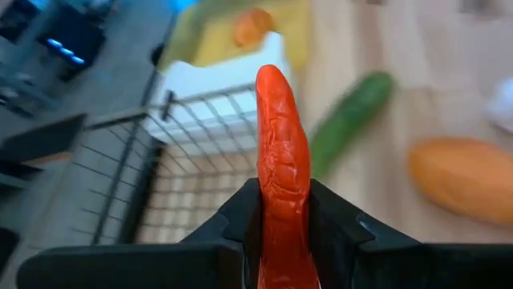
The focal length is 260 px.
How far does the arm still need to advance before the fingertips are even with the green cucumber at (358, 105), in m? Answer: 0.194 meters
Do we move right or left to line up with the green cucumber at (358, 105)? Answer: right
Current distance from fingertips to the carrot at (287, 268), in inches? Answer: 1.2 inches
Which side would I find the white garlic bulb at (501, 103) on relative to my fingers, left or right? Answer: right
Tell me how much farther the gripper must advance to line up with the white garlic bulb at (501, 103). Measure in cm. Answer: 16.2 centimeters
